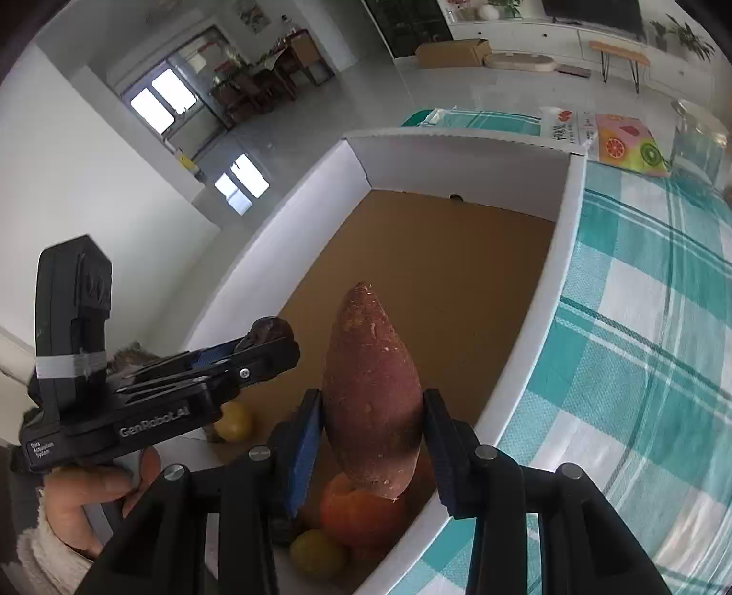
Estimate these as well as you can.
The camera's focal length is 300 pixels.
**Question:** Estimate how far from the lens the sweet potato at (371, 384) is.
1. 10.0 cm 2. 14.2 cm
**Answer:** 1. 10.0 cm

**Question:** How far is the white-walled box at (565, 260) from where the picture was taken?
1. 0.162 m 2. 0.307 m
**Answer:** 1. 0.162 m

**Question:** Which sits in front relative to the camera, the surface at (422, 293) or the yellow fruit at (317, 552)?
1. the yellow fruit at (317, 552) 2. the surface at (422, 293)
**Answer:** 1. the yellow fruit at (317, 552)

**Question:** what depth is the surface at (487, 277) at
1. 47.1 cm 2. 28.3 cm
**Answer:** 2. 28.3 cm

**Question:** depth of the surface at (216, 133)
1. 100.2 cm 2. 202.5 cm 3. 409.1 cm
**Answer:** 3. 409.1 cm

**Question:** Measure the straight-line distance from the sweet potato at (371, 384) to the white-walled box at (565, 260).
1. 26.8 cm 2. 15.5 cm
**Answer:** 2. 15.5 cm

